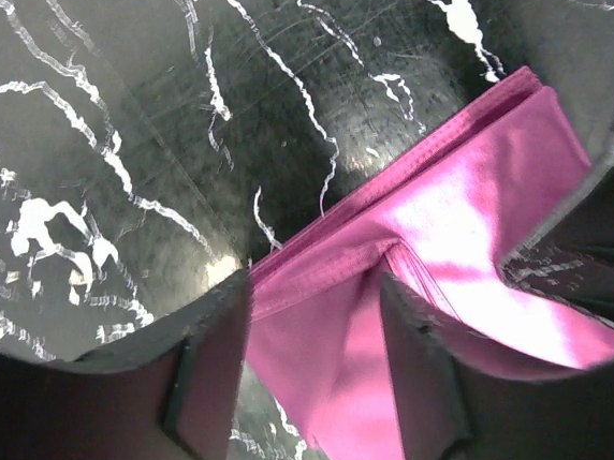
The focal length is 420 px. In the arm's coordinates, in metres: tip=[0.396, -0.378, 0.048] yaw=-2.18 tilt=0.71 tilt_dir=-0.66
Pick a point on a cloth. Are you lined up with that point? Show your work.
Cloth: at (438, 219)
Spot straight below the gripper: (314, 266)
Offset right in the image: about 0.050 m
Offset up in the image: about 0.020 m
Image right, in the arm's axes = (cos(yaw), sin(yaw)) = (cos(-2.18), sin(-2.18)) = (-0.572, -0.820)
Image up, in the arm's axes = (-sin(yaw), cos(yaw)) = (0.820, -0.572)
Move = offset right * image right + offset up * image up = 0.050 * (-0.572, -0.820) + 0.020 * (0.820, -0.572) = (-0.012, -0.052) m
Goal = tip + move = (0.396, -0.378) + (-0.012, -0.052) = (0.384, -0.430) m
Distance to move = sqrt((-0.012)^2 + (-0.052)^2) = 0.053 m
Lined up (within 0.02 m)? 0.053 >= 0.02, so no
